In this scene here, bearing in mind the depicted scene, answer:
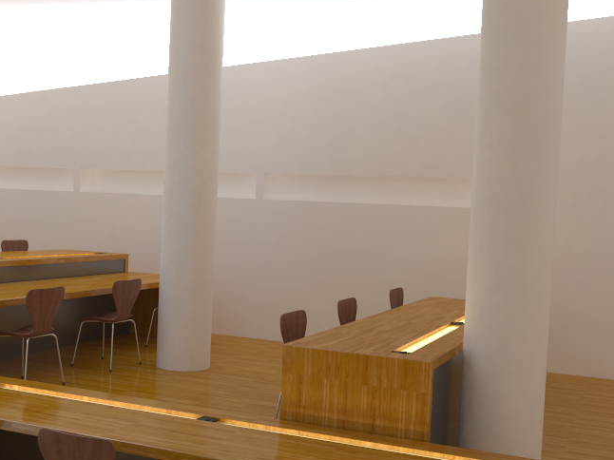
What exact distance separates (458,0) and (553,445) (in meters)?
4.30

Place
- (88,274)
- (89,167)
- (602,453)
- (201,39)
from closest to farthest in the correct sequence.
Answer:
(602,453) < (201,39) < (88,274) < (89,167)

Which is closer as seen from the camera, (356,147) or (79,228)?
(356,147)

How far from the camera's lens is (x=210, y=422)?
4090 mm

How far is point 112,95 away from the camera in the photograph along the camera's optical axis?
893 cm

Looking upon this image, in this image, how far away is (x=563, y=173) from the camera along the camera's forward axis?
726cm

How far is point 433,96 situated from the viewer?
25.2 feet

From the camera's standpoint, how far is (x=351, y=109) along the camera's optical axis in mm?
7949

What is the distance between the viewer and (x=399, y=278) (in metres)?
7.78

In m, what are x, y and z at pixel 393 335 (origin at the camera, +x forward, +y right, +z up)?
(4.73, 0.49, -0.59)

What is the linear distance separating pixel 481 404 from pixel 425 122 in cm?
386

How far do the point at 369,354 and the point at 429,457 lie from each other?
0.60 meters

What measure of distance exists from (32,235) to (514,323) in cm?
654

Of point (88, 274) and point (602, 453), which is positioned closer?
point (602, 453)

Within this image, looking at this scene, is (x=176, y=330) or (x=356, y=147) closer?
(x=176, y=330)

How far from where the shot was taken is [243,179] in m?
8.61

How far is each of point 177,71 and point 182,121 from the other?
0.39m

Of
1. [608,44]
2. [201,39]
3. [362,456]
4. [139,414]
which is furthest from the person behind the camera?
[608,44]

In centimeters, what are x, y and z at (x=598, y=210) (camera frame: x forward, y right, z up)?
(716, 243, 16)

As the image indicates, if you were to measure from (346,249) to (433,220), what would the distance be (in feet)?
2.87

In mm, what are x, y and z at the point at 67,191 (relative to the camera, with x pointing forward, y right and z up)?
(9146, -2620, 422)

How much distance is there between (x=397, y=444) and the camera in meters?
3.89

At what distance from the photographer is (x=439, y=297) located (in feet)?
23.3
